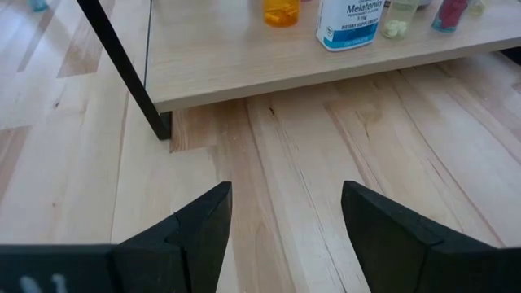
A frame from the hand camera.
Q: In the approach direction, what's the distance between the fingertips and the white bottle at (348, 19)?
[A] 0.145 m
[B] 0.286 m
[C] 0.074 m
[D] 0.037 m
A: [A]
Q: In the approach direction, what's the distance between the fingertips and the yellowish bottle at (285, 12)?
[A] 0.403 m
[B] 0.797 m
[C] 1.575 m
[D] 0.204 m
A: [D]
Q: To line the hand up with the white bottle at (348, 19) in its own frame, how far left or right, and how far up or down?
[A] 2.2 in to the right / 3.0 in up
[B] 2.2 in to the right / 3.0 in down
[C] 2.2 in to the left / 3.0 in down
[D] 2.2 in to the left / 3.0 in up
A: [A]
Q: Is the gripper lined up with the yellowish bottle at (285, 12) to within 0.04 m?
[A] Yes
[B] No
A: [B]
